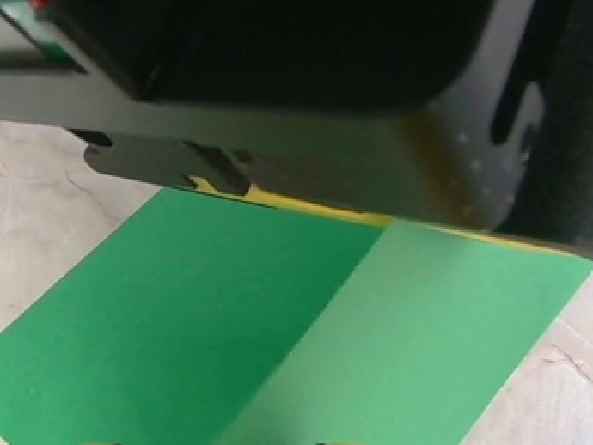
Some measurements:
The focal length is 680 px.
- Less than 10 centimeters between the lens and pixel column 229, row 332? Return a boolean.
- False
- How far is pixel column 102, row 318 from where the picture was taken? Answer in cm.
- Approx. 14 centimeters.
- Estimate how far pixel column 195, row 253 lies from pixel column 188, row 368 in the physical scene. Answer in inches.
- Approx. 1 inch.
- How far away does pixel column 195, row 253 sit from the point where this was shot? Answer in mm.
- Approx. 152 millimeters.
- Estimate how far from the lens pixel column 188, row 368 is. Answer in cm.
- Approx. 15 centimeters.
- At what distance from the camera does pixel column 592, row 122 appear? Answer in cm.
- Approx. 6 centimeters.
